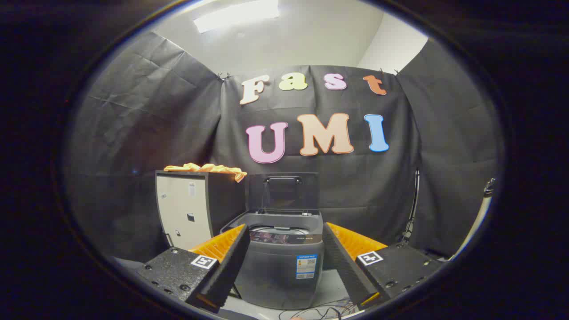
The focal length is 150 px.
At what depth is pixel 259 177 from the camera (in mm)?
702

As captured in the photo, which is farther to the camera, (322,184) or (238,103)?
(238,103)

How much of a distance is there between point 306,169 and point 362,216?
0.499 meters

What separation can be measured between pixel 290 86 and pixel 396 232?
1477 mm

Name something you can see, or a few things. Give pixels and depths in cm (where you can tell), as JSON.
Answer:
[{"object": "washing machine", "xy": [284, 262]}, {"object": "orange cloth", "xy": [206, 168]}, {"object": "pale cabinet", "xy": [184, 213], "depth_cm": 43.1}, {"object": "handle", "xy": [283, 180], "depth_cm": 67.7}]

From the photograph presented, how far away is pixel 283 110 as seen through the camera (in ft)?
3.079

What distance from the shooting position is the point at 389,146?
0.775 m

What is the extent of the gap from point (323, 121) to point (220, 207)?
79.8 centimetres

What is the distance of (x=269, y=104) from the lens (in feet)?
3.199

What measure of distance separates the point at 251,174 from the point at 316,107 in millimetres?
651

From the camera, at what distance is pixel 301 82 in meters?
0.944

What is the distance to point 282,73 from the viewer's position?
989 millimetres

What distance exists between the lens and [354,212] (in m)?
0.787

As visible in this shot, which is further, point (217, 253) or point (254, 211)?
point (254, 211)

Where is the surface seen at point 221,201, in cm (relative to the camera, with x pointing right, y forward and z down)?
(-25.1, 49.6, 15.4)

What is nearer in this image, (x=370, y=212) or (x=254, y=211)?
(x=254, y=211)

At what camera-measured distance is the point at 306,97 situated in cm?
92.1

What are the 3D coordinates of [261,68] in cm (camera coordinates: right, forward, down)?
(-25.0, 107.0, -106.1)
